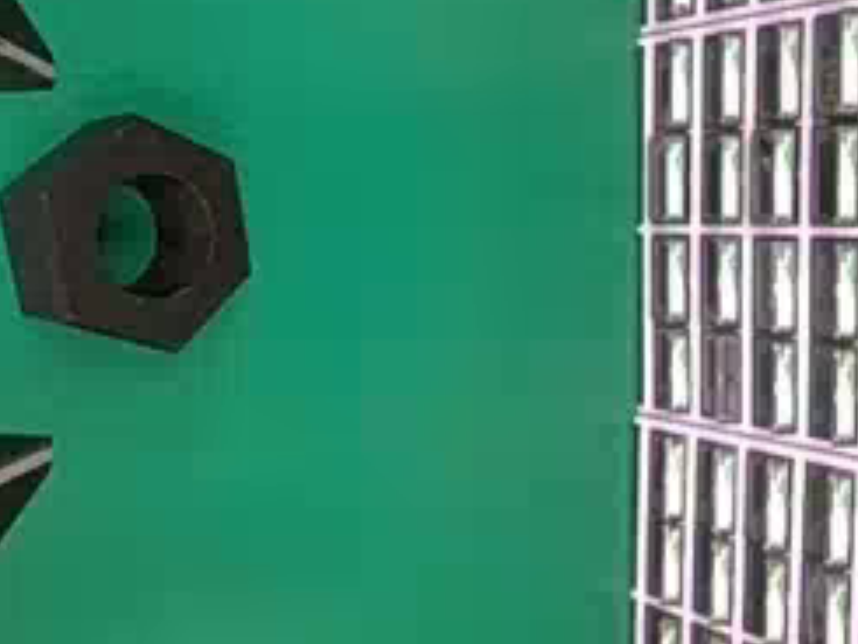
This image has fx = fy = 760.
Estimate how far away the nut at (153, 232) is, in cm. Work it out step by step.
Real span ~ 9.4 cm
Endpoints: (5, 232), (246, 232)
Apparent span = 246 - 5 = 241 px
Depth = focal length * real span / apparent span = 760 * 9.4 / 241 = 29.6 cm
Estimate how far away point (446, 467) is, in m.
0.503
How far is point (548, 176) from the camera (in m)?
0.570
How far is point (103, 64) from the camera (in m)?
0.340
